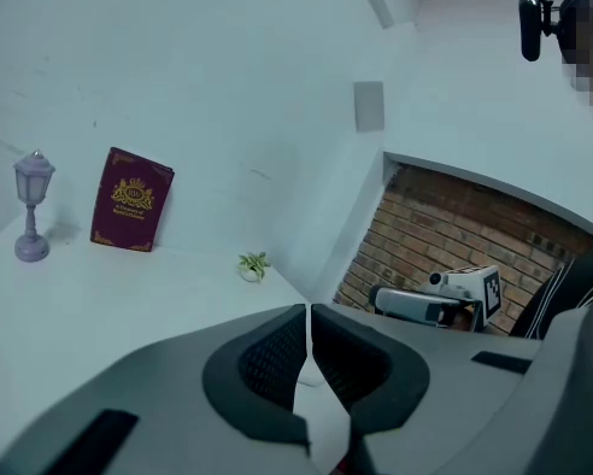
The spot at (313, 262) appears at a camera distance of 806 mm.
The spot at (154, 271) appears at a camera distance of 365 mm.
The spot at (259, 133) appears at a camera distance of 492 mm.
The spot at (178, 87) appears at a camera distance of 300 mm.
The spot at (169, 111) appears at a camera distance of 318 mm.
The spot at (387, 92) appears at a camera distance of 551 mm.
